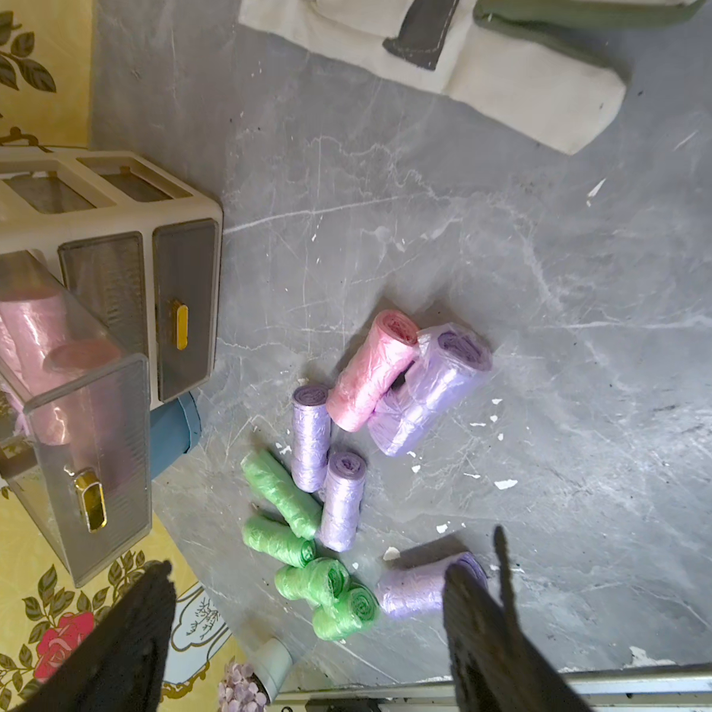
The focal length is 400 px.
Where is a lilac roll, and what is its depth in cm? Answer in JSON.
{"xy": [449, 369], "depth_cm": 24.7}
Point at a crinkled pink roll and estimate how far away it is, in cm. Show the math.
Location: (386, 352)
Opposite edges: (339, 426), (408, 317)
Apparent size = sqrt((408 - 339)**2 + (426 - 317)**2) = 129 px
Actual size ~ 9.7 cm
Depth = focal length * actual size / apparent size = 400 * 9.7 / 129 = 30.1 cm
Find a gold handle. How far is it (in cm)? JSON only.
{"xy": [89, 488], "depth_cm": 24.4}
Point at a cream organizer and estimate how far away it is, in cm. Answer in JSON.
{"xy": [6, 285], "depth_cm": 26.1}
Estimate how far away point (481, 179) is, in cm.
23.3
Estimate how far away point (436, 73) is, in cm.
22.4
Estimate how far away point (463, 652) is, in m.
0.080
